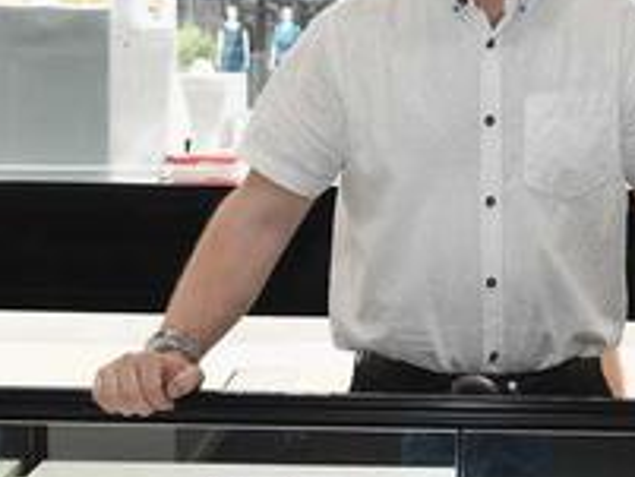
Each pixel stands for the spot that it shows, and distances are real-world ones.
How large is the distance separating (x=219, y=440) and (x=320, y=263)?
114cm

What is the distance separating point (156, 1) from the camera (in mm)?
3156

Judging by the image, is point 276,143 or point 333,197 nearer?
point 276,143

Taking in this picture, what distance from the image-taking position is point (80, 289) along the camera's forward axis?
8.52 feet

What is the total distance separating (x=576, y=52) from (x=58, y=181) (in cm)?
111

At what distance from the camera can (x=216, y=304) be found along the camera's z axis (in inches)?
67.4

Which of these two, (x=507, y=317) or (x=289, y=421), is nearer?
(x=289, y=421)

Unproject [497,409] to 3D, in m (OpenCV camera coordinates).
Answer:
(0.16, 0.15, 1.29)

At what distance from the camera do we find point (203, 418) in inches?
51.0

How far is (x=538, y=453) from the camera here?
4.42 feet

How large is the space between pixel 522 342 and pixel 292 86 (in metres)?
0.44

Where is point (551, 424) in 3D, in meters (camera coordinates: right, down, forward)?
(0.21, 0.17, 1.29)

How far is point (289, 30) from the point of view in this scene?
322 centimetres

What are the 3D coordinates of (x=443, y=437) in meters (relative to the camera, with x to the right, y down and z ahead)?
(0.12, 0.18, 1.33)

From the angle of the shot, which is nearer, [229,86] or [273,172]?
[273,172]

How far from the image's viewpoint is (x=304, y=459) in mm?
1393

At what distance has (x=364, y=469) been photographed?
54.9 inches

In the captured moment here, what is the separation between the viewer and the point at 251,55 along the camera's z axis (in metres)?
3.17

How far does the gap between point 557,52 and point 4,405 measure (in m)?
0.84

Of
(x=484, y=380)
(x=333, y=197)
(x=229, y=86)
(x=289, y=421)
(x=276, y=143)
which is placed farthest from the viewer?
(x=229, y=86)

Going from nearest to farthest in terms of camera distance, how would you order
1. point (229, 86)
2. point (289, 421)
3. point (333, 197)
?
1. point (289, 421)
2. point (333, 197)
3. point (229, 86)

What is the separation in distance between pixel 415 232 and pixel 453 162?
0.33 feet

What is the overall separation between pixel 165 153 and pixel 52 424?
1489 millimetres
